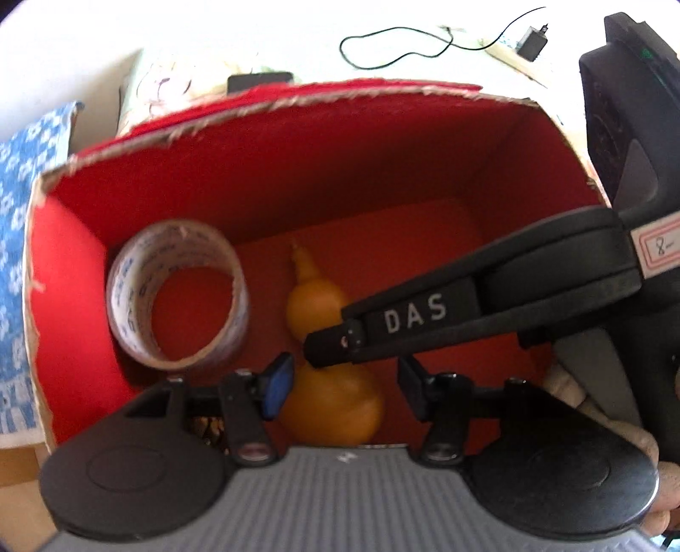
[request] What's the distance to the tape roll from the camera position?
[reply] 206 millimeters.
[request] Distance of point (146,382) from camera < 300 millimeters?
[reply] Yes.
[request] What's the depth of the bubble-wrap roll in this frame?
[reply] I can't tell, because I don't see any bubble-wrap roll.
[request] Please report the distance between the lens and point (412,193).
[reply] 242 millimeters.
